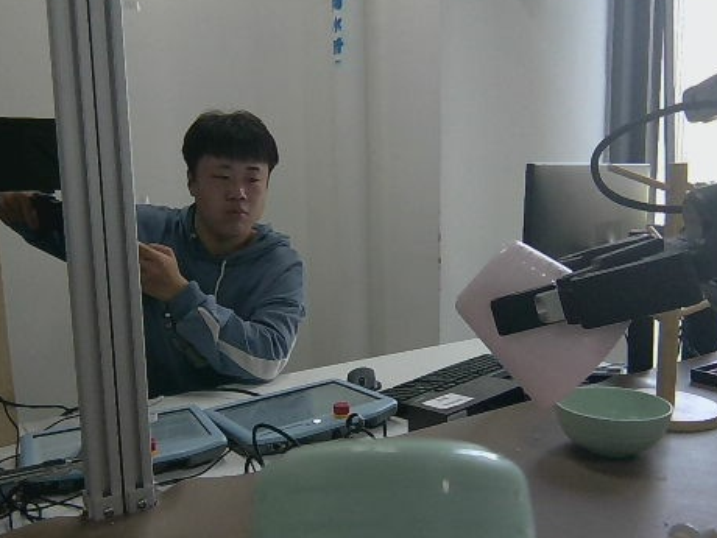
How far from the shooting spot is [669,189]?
968mm

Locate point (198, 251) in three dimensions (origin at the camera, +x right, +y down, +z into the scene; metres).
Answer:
(-0.361, -0.038, 1.631)

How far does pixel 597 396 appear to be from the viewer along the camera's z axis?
932mm

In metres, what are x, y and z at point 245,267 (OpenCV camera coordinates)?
(-0.255, -0.003, 1.631)

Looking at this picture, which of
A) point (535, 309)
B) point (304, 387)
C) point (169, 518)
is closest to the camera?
point (535, 309)

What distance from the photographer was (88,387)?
67.6cm

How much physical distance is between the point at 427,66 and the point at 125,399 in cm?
217.7

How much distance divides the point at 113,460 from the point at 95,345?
117 millimetres

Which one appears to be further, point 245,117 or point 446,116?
point 446,116

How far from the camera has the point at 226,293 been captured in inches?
63.64

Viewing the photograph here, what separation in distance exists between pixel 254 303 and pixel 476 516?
151.3cm

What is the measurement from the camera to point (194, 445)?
1.098 metres

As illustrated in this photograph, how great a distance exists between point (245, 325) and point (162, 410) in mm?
304

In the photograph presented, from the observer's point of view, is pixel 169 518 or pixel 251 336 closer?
pixel 169 518

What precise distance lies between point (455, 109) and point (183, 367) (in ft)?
5.104

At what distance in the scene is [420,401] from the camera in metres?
1.203

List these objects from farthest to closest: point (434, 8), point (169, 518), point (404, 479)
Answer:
point (434, 8), point (169, 518), point (404, 479)

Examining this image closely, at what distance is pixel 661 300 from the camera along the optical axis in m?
0.397

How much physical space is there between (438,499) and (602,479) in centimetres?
73.4

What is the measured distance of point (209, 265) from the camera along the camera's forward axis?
1.624 meters

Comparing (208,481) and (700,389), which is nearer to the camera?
(208,481)

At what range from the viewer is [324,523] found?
12.1 centimetres

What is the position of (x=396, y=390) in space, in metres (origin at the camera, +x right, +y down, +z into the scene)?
(0.075, 0.239, 1.413)
